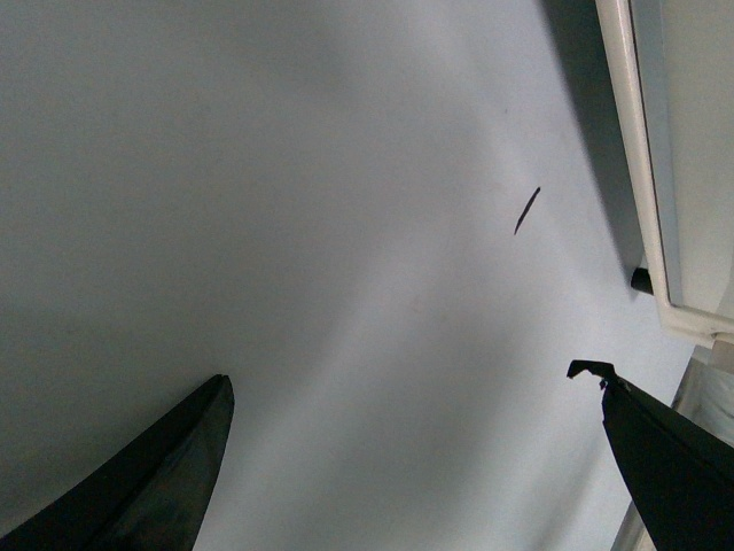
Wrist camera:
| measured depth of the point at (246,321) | 10.0 centimetres. |
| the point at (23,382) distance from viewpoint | 7.3 centimetres. |
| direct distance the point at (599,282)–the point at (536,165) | 13.4 centimetres. |
